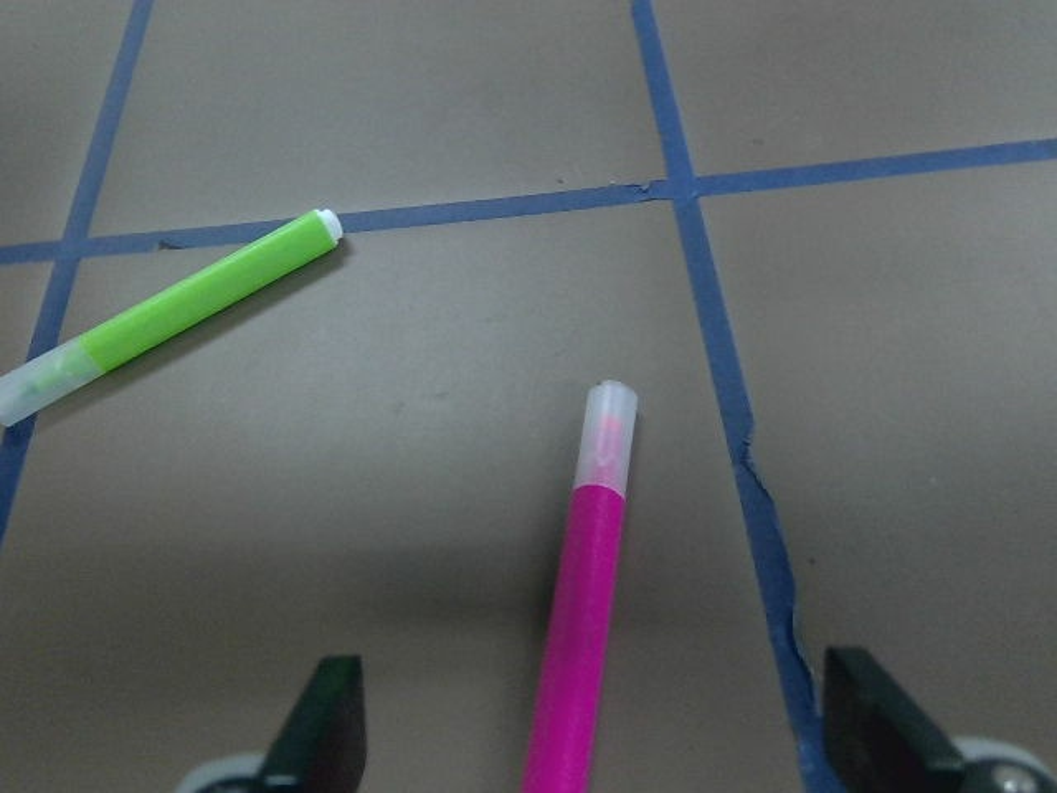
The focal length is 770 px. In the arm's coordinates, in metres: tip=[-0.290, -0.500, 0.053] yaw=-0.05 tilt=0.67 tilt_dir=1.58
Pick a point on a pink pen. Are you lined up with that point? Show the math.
Pink pen: at (573, 656)
Spot straight below the gripper: (589, 709)
Error right in the picture ≈ -0.003 m
Error up in the picture ≈ 0.012 m
Picture right, in the arm's axes = (cos(yaw), sin(yaw)) = (cos(-0.05), sin(-0.05)) = (0.999, -0.050)
Picture up, in the arm's axes = (-sin(yaw), cos(yaw)) = (0.050, 0.999)
Move = error right × picture right + error up × picture up = -0.003 × (0.999, -0.050) + 0.012 × (0.050, 0.999) = (-0.002, 0.012) m
Target = tip + move = (-0.290, -0.500) + (-0.002, 0.012) = (-0.292, -0.488) m
Distance to move = √((-0.002)² + 0.012²) = 0.012 m
Lined up (within 0.02 m)? 0.012 < 0.02, so yes
